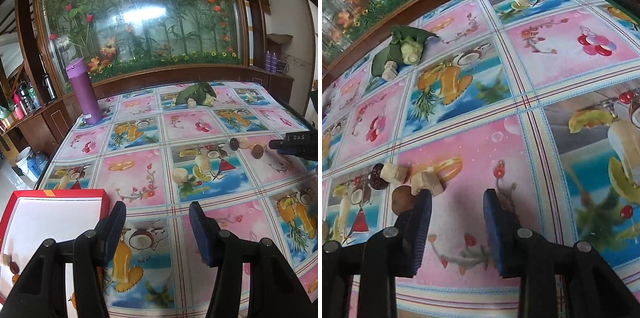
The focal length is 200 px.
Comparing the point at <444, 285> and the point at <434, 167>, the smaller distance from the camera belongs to the point at <444, 285>.
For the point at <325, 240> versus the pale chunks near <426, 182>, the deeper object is the point at <325, 240>.
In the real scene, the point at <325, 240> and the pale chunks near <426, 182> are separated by 19.0cm, point to point.
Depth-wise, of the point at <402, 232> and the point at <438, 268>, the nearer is the point at <402, 232>.
